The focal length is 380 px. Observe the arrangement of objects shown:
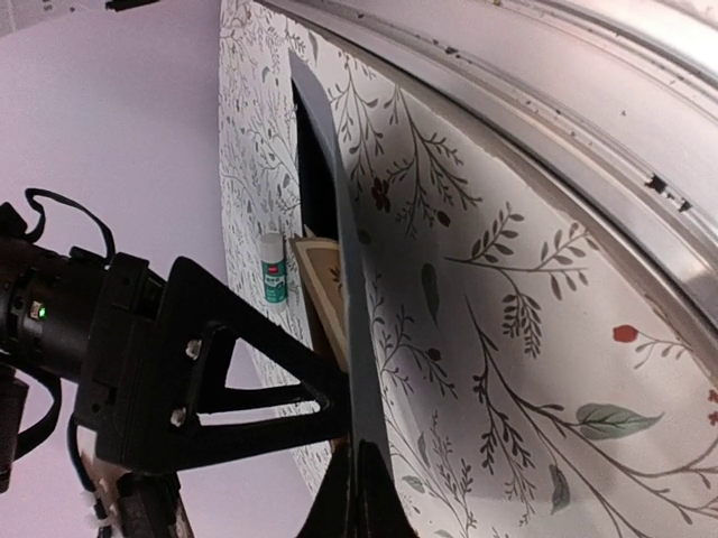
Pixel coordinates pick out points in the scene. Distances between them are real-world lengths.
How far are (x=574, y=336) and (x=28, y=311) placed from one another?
0.687 feet

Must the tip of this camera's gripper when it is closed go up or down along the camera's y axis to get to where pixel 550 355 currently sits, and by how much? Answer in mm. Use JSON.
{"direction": "up", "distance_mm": 19}

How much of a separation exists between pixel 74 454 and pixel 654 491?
0.732 feet

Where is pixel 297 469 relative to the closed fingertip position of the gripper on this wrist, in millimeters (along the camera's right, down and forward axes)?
(-114, 350, 577)

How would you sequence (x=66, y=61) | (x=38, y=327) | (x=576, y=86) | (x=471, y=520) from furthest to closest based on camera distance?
(x=66, y=61) > (x=471, y=520) > (x=38, y=327) > (x=576, y=86)

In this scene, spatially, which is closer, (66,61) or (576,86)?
(576,86)

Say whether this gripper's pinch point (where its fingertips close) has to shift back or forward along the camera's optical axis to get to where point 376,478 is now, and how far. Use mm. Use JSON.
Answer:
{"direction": "back", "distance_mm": 21}

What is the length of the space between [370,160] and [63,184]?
0.669m

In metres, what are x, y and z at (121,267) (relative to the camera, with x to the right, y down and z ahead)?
(-0.081, 0.001, 0.115)

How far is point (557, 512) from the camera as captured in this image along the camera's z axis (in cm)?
12.3

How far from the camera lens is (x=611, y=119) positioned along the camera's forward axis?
0.082 m

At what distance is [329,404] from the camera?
123mm

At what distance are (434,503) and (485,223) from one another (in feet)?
0.627

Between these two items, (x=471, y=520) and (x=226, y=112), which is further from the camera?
(x=226, y=112)

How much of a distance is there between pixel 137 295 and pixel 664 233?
6.27 inches

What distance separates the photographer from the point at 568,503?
0.385 ft

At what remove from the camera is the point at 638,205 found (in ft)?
0.269

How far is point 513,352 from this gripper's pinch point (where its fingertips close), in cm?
7.6

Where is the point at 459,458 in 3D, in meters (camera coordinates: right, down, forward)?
(0.056, 0.105, 0.182)

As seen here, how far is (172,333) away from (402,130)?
130 mm

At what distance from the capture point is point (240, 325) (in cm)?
11.2

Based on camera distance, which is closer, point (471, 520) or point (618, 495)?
point (618, 495)

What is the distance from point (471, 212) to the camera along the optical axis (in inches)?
5.60

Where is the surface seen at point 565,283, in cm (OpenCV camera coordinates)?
(6.7, 0.6, 11.0)

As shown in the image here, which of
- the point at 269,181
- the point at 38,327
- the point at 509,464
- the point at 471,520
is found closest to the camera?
the point at 38,327

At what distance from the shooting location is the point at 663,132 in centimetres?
7.0

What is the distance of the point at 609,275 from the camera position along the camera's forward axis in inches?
3.73
